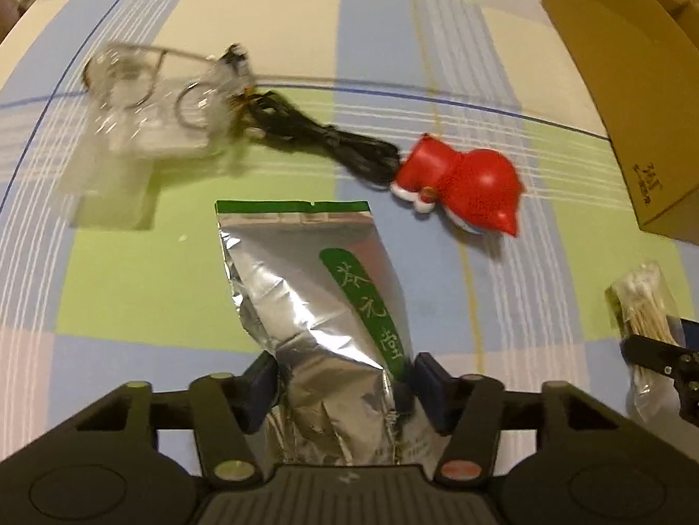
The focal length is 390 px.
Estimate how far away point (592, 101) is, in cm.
30.1
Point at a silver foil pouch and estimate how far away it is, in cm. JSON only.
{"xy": [315, 285], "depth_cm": 13.8}
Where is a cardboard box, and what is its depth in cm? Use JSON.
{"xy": [675, 180], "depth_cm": 20.5}
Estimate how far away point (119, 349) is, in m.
0.16
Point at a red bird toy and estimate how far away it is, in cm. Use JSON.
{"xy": [479, 187], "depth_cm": 18.4}
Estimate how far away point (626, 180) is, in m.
0.26
